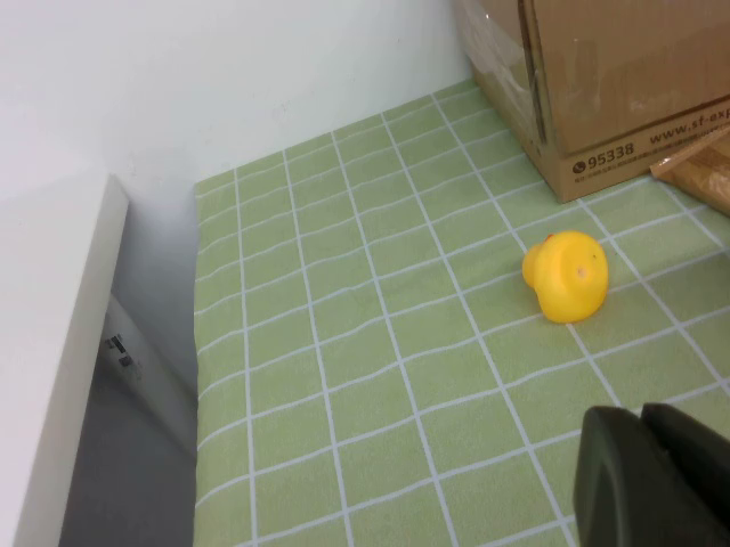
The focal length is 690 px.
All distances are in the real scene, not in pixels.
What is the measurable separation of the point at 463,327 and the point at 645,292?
0.099 metres

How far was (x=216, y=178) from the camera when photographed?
0.625 meters

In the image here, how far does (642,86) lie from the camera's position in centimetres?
39.0

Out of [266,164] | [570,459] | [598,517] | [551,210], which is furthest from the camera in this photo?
[266,164]

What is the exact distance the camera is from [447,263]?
1.450ft

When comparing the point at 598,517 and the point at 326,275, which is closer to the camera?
the point at 598,517

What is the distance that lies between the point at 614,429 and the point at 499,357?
0.911 ft

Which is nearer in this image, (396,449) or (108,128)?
(396,449)

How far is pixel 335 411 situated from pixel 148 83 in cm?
33.1

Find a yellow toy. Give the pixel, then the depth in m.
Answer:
(567,277), 0.365 m

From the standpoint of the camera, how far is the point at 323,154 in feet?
1.954

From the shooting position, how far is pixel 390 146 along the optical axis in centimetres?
57.1

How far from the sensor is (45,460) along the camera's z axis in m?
0.378

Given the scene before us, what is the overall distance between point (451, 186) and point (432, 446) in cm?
22.1

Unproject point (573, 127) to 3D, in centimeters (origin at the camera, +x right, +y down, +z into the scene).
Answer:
(12.3, -9.1, 40.2)

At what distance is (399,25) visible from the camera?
1.830 feet

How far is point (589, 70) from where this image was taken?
1.242 ft

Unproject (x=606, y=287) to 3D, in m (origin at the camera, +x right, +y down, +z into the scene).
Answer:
(0.132, 0.003, 0.371)
